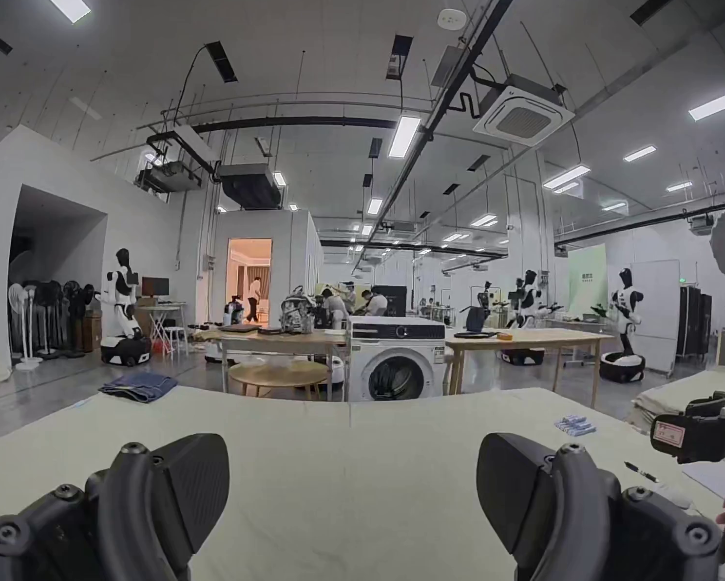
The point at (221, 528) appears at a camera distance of 0.3 m.
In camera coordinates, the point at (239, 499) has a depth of 0.4 m.
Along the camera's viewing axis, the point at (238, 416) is 0.8 m out.
